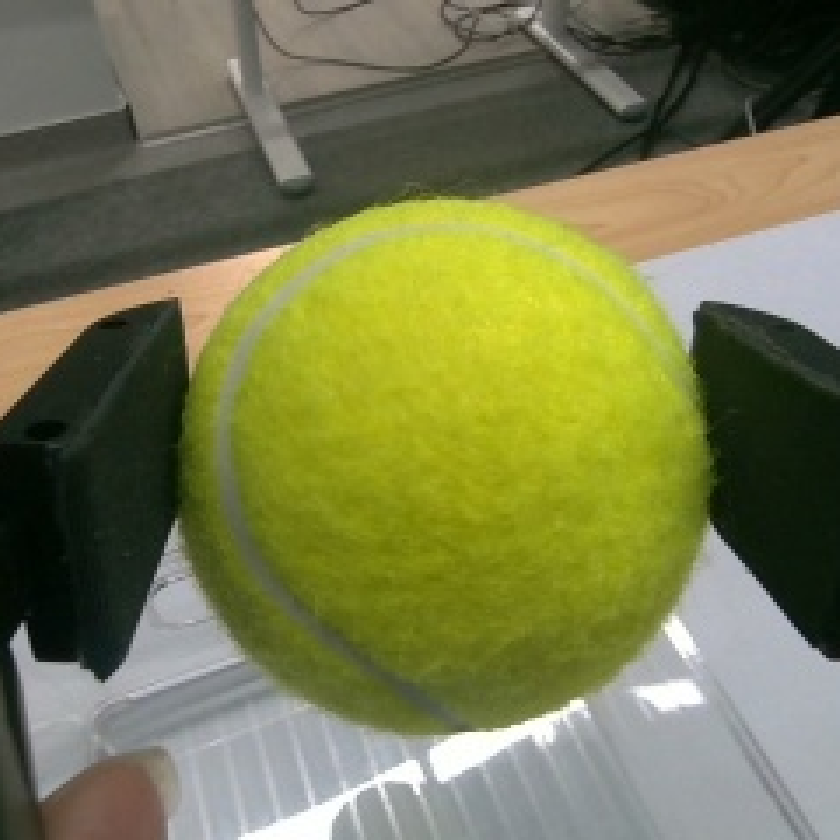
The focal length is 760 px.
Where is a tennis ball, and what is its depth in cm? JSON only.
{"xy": [442, 463], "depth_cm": 8.3}
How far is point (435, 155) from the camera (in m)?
1.616
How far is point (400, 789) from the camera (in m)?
0.224
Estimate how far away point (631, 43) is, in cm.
191.5
